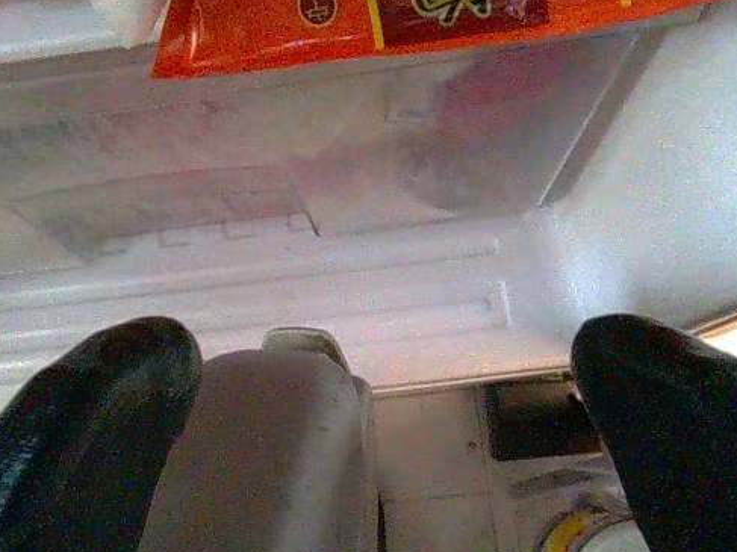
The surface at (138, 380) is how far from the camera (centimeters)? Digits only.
8.0
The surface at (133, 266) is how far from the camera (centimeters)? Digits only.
49.7
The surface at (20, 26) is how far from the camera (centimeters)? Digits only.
21.8
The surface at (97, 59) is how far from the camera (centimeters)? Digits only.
23.0
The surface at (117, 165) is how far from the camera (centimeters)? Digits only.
35.4
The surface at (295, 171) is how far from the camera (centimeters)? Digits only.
38.0
